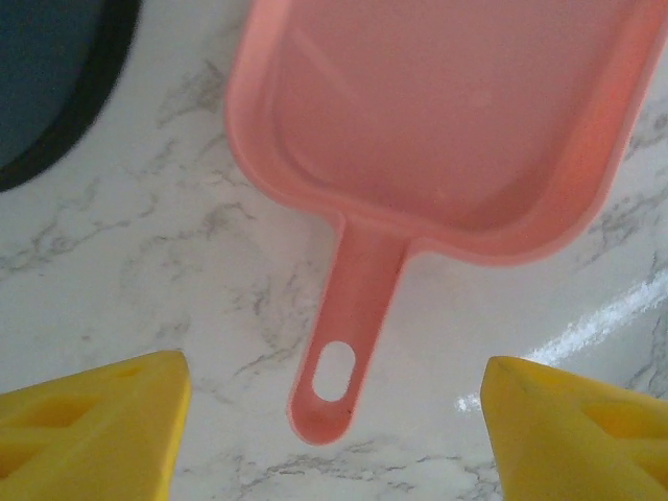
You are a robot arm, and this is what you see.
Input: Please give the three-axis offset from the jaws to the pink dustpan.
1) 47mm to the left / 34mm down / 100mm forward
2) 47mm to the right / 34mm up / 100mm forward
3) 47mm to the left / 34mm up / 100mm forward
4) 47mm to the right / 34mm down / 100mm forward
Output: 2) 47mm to the right / 34mm up / 100mm forward
Input: Relative to where the hand is now, is the handle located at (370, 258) left or right?
1) left
2) right
Output: 2) right
Input: How far does the TCP still need to travel forward to reach the level of the handle?
1) 108mm
2) 58mm
3) 31mm
Output: 2) 58mm
